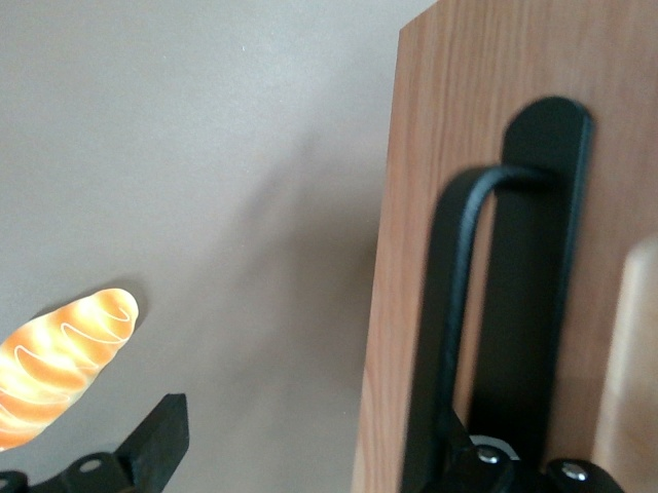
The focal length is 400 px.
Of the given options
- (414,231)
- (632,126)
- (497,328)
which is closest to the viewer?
(632,126)

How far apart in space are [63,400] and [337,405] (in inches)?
9.34

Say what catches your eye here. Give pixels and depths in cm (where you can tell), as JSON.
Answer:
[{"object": "bread roll", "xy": [62, 359], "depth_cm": 27.8}, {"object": "wire handle", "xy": [452, 308]}]

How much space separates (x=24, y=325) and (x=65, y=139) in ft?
0.459

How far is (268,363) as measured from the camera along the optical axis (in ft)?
1.222

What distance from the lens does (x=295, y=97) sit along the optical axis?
0.352 m

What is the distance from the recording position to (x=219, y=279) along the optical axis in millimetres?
347

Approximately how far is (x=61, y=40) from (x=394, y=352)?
0.317m

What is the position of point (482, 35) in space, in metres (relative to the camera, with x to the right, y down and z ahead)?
(0.056, -0.081, 0.147)

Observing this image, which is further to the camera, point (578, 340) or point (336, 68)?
point (336, 68)

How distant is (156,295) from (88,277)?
5.1cm

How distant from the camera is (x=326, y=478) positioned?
40.9 cm

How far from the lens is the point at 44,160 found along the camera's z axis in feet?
0.954

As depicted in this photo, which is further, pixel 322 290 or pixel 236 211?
pixel 322 290

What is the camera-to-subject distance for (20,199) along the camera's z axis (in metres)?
0.288

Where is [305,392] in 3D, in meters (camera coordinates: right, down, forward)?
(-0.026, 0.138, 0.390)

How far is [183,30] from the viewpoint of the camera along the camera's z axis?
31.4cm

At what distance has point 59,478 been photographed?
0.098 meters
